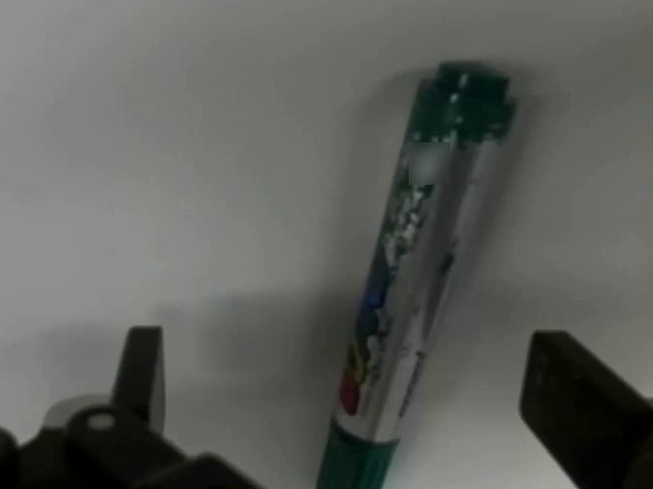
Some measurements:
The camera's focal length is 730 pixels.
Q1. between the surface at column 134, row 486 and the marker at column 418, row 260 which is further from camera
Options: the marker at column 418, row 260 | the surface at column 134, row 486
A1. the marker at column 418, row 260

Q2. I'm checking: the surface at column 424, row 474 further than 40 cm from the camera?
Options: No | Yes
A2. No

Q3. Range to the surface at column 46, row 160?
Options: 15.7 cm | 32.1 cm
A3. 15.7 cm

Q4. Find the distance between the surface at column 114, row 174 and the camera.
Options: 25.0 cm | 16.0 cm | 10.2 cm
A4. 16.0 cm

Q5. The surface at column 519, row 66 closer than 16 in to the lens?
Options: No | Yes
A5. Yes

